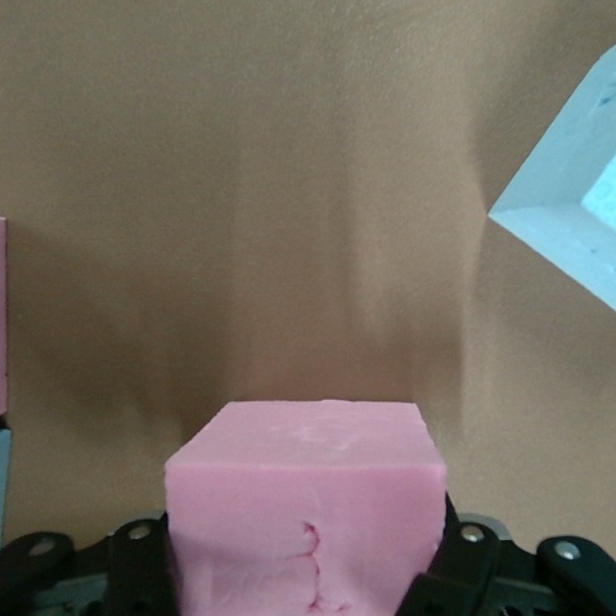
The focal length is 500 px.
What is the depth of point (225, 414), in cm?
14.9
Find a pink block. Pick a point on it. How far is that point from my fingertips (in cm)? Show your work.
Where the fingertips would meet: at (318, 502), depth: about 16.4 cm
Pink block: at (308, 507), depth: about 10.8 cm
Ahead = object depth - fingertip depth = 10.8 - 16.4 = -5.6 cm
Right of the fingertips: about 0.1 cm
Down from the fingertips: about -2.0 cm
Total distance = sqrt(ahead^2 + right^2 + down^2) = sqrt((-5.6)^2 + 0.1^2 + (-2.0)^2) = 5.9 cm
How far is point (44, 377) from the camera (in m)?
0.16
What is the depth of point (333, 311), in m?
0.16
